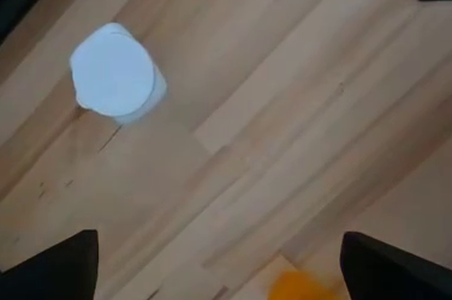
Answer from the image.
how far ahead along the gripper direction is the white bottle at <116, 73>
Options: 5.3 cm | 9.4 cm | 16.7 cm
9.4 cm
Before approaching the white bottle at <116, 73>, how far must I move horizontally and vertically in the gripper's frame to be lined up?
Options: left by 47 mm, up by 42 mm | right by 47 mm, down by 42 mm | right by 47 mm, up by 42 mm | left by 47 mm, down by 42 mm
left by 47 mm, up by 42 mm
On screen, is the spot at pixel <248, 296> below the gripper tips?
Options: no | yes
yes
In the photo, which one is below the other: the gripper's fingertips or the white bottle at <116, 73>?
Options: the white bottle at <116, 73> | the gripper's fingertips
the gripper's fingertips
